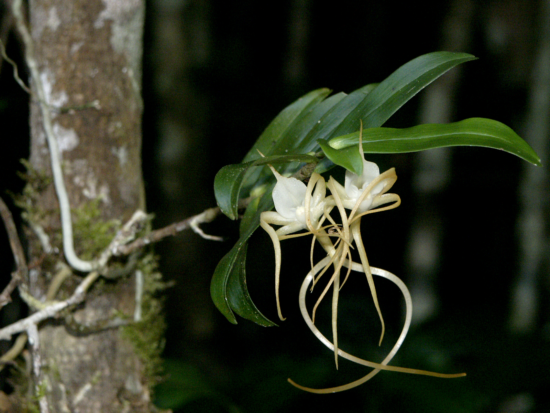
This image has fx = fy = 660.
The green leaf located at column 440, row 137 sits 0.301 metres from the camera.
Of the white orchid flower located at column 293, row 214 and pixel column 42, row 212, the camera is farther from pixel column 42, row 212.
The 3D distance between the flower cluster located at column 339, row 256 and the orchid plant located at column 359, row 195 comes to 0.035 metres.
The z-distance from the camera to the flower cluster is 0.329 metres.
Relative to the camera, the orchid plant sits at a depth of 0.312 metres.
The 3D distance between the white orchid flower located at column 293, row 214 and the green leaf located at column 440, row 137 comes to 0.077 metres.
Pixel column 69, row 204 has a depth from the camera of 0.430 metres.
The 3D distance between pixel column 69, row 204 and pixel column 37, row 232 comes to 0.027 metres.
